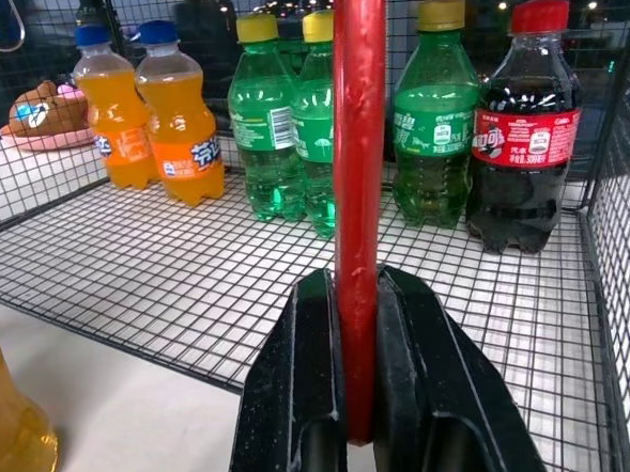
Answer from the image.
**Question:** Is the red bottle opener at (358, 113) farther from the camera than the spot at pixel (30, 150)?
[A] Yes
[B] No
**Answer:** [B] No

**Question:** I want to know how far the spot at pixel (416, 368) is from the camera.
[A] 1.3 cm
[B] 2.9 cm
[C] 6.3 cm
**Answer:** [C] 6.3 cm

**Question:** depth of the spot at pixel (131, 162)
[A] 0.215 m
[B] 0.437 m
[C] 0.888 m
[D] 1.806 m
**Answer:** [B] 0.437 m

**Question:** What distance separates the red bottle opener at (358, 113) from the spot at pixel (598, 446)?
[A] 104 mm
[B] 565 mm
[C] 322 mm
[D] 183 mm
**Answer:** [D] 183 mm

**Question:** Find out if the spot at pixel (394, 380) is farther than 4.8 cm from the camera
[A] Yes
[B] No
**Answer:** [A] Yes

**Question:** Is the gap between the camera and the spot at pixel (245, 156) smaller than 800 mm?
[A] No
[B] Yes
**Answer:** [B] Yes

